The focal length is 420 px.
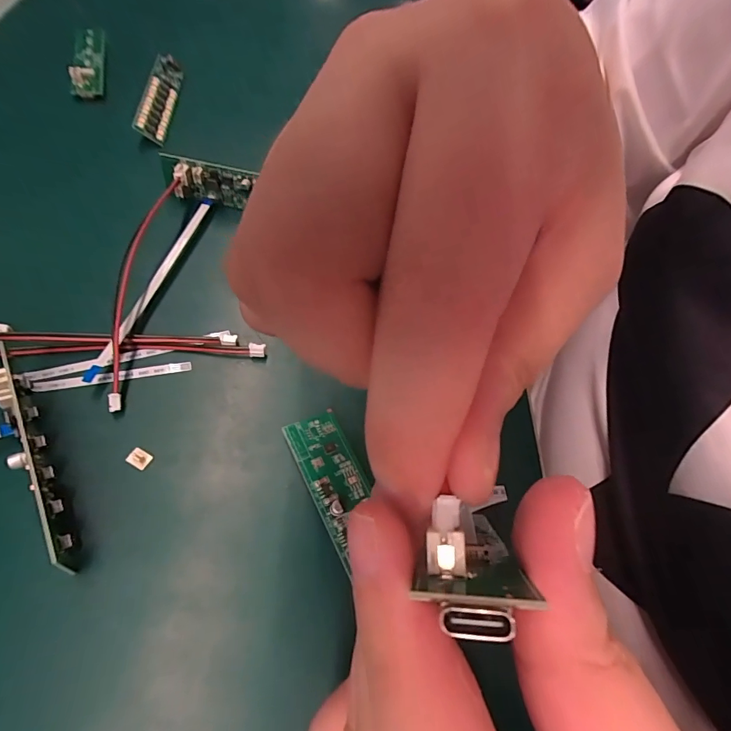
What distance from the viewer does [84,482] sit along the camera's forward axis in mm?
151

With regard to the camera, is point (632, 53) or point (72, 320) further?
point (72, 320)

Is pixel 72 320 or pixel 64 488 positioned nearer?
pixel 64 488

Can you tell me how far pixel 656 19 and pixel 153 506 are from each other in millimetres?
304

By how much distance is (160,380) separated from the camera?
17.7cm

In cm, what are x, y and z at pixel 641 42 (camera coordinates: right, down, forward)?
(13.2, -15.4, 19.9)

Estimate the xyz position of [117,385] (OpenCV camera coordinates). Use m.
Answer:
(-0.103, 0.008, 0.173)

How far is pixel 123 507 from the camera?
5.90 inches

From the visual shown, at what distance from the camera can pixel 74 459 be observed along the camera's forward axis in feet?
0.508

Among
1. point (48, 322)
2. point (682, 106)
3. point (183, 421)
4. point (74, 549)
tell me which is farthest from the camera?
point (48, 322)

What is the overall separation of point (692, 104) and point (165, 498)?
0.921 ft

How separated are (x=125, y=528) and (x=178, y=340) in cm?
7.8

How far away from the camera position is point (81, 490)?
0.491 ft

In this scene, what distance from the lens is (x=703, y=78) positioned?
181mm

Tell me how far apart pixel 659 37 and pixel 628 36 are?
15 mm

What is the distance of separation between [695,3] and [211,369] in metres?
0.265

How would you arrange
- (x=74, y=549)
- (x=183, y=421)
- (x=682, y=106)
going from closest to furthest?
(x=74, y=549) < (x=183, y=421) < (x=682, y=106)

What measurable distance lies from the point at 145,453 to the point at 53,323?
309 millimetres

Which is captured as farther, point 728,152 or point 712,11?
point 712,11

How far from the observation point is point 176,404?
0.173 metres

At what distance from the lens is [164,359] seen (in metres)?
0.182

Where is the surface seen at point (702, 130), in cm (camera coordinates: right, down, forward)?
(15.7, -10.9, 19.5)

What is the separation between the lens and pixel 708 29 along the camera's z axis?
177 mm
